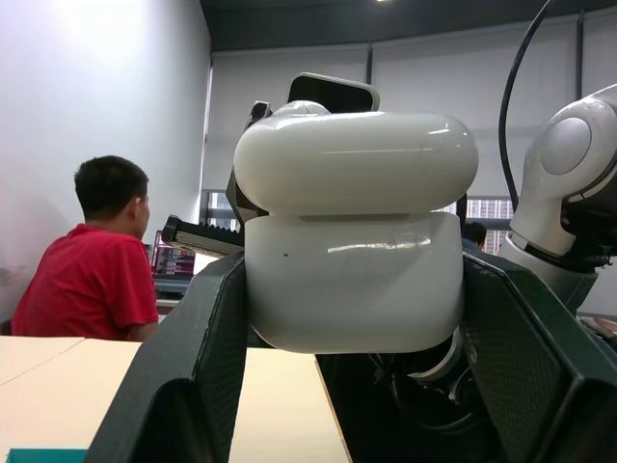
Which has the lower depth value, the spot at pixel (349, 189) or the spot at pixel (80, 326)?
Answer: spot at pixel (349, 189)
What's the range from the camera to the spot at pixel (311, 86), in m? Just the number.
Answer: 0.200
Could you estimate how far the spot at pixel (100, 279) is from the camera, in m? Just the number.
Answer: 0.876
Give me the range from the camera to the spot at pixel (409, 349). Give it in m. Just the number.
Answer: 0.085
Along the viewing direction, how far away is the spot at pixel (342, 340), in m? Just the number.
Answer: 0.085
how far is the spot at pixel (409, 349) from the spot at pixel (311, 86) in real life
Give it in m. Just the number.
Answer: 0.156
From the spot at pixel (383, 260), how far is the spot at pixel (100, 279), in m? Just the number.
Answer: 0.939
